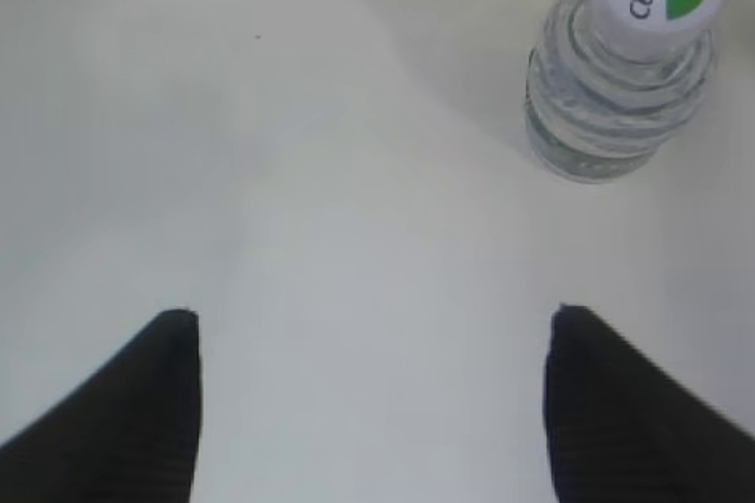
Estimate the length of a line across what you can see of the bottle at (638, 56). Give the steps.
Physical span ≈ 5.1 cm
Edge pixels: (549, 16), (702, 85)
Apparent span = sqrt((702 - 549)^2 + (85 - 16)^2) = 168 px
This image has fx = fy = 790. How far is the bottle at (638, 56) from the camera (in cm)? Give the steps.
Depth = focal length * physical span / apparent span = 790 * 5.1 / 168 = 24.0 cm
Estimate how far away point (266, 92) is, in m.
0.406
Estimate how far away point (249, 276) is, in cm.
39.2
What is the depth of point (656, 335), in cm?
35.1
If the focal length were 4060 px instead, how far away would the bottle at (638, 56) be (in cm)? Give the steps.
Depth = focal length * physical span / apparent span = 4060 * 5.1 / 168 = 123.2 cm
